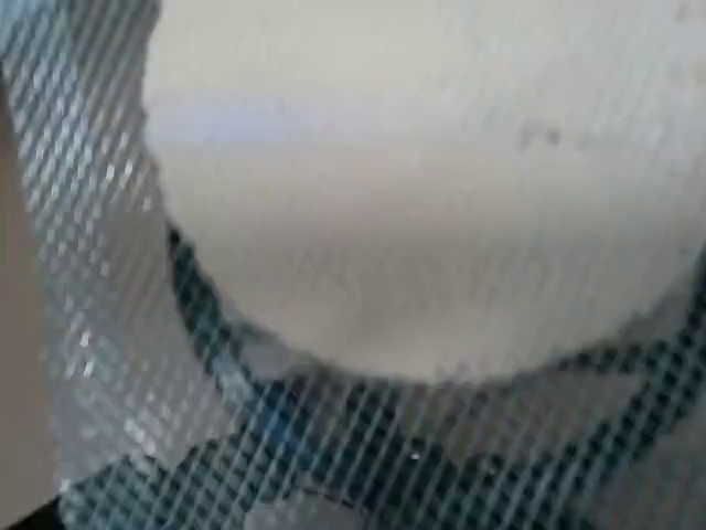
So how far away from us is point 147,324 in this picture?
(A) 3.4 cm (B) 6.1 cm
B
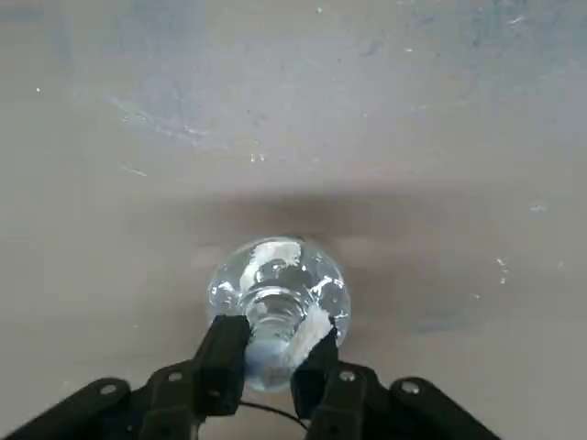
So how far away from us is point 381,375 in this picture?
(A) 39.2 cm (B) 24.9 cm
B
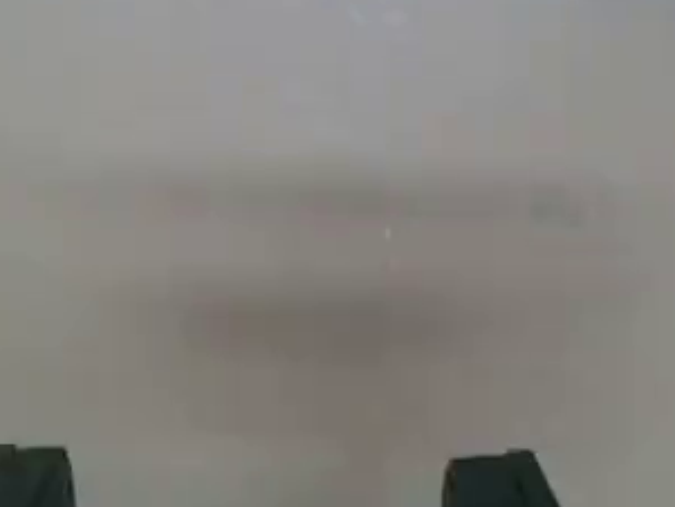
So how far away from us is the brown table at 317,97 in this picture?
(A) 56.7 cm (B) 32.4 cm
A
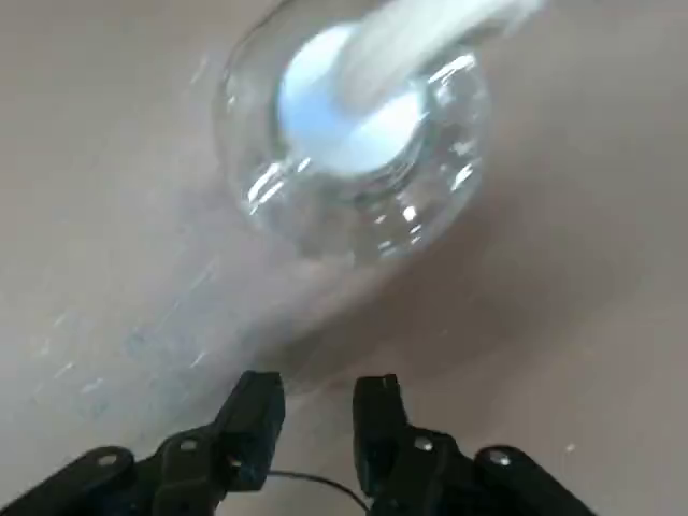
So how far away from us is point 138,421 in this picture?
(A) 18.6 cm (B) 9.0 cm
A
